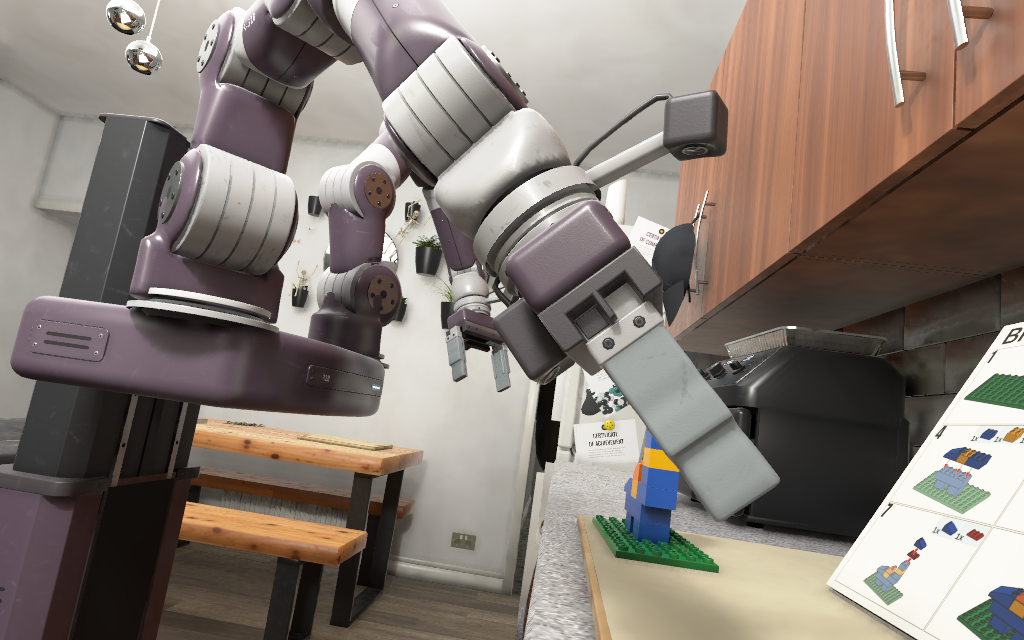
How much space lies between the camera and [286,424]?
3.82 meters

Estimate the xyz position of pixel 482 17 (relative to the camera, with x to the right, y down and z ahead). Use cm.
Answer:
(-12.9, -131.9, 260.7)

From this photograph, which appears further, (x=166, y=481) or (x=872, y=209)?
(x=166, y=481)

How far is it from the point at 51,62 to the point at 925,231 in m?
4.55

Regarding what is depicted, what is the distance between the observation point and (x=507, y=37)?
107.07 inches

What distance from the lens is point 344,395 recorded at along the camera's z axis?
2.272 ft

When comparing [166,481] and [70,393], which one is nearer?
[70,393]

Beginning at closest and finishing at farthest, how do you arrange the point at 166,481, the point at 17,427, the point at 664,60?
the point at 166,481 → the point at 17,427 → the point at 664,60

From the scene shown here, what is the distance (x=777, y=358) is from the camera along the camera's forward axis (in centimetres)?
103.9

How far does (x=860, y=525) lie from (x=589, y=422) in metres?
1.15

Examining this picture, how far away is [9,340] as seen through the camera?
164.29 inches

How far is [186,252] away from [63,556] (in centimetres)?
36.8

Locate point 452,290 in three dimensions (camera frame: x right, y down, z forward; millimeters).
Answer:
(-113, -56, 1130)

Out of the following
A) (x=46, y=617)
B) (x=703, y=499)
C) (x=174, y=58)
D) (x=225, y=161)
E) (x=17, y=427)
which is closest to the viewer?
(x=703, y=499)

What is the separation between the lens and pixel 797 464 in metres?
1.00

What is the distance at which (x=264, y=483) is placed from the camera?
3.44 metres

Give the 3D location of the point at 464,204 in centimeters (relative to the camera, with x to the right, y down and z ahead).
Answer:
(-2.3, -5.6, 28.9)

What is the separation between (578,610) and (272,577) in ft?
11.00

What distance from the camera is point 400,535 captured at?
364.9cm

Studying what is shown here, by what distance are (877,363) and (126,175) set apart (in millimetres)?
1152

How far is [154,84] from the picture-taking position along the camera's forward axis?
144.26 inches

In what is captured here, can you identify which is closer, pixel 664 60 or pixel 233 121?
pixel 233 121

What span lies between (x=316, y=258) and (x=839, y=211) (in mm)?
3680
